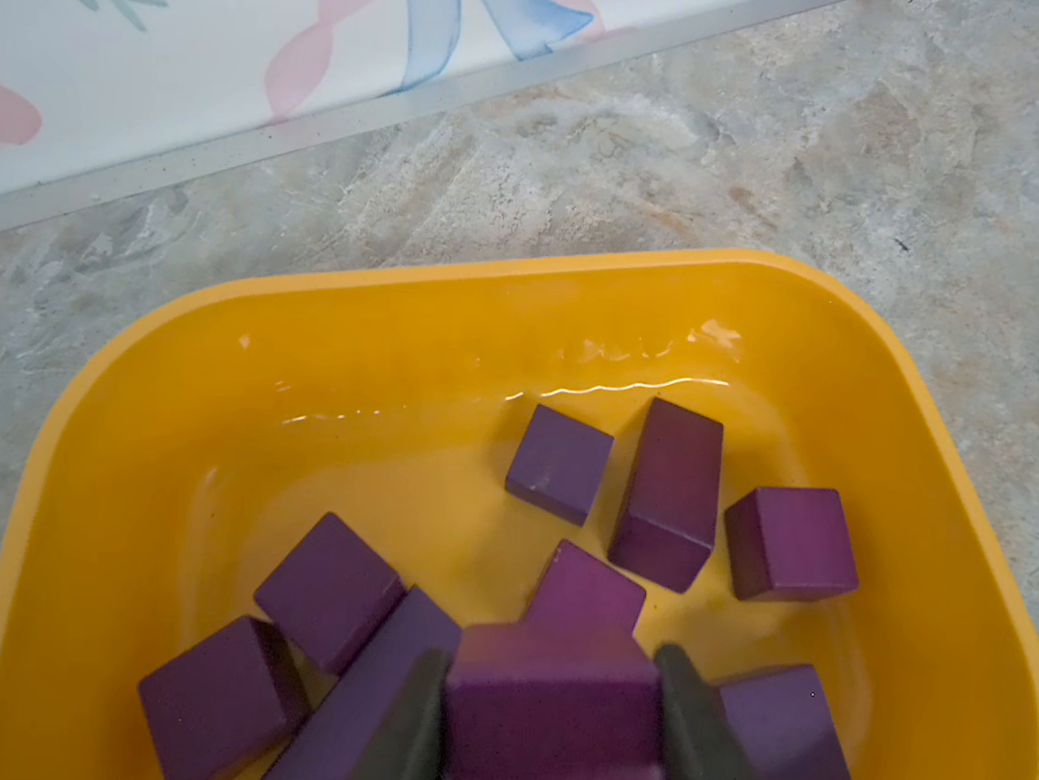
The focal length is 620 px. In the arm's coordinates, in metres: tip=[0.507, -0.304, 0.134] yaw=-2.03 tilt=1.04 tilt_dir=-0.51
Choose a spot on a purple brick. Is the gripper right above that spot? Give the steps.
Purple brick: pixel (553, 704)
Where the gripper would land: (554, 667)
Error right in the image ≈ -0.002 m
Error up in the image ≈ -0.005 m
Image right, in the arm's axes = (cos(yaw), sin(yaw)) = (cos(-2.03), sin(-2.03)) = (-0.443, -0.896)
Image up, in the arm's axes = (-sin(yaw), cos(yaw)) = (0.896, -0.443)
Move = error right × image right + error up × image up = -0.002 × (-0.443, -0.896) + (-0.005) × (0.896, -0.443) = (-0.004, 0.004) m
Goal = tip + move = (0.507, -0.304) + (-0.004, 0.004) = (0.503, -0.300) m
Length of the move = √((-0.004)² + 0.004²) = 0.006 m
Lined up (within 0.02 m)? 0.006 < 0.02, so yes
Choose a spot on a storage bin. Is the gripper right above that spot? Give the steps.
Storage bin: pixel (88, 484)
Where the gripper would land: (554, 667)
Error right in the image ≈ -0.117 m
Error up in the image ≈ 0.044 m
Image right, in the arm's axes = (cos(yaw), sin(yaw)) = (cos(-2.03), sin(-2.03)) = (-0.443, -0.896)
Image up, in the arm's axes = (-sin(yaw), cos(yaw)) = (0.896, -0.443)
Move = error right × image right + error up × image up = -0.117 × (-0.443, -0.896) + 0.044 × (0.896, -0.443) = (0.091, 0.085) m
Goal = tip + move = (0.507, -0.304) + (0.091, 0.085) = (0.598, -0.219) m
Length of the move = √(0.091² + 0.085²) = 0.125 m
Lined up (within 0.02 m)? 0.125 ≥ 0.02, so no
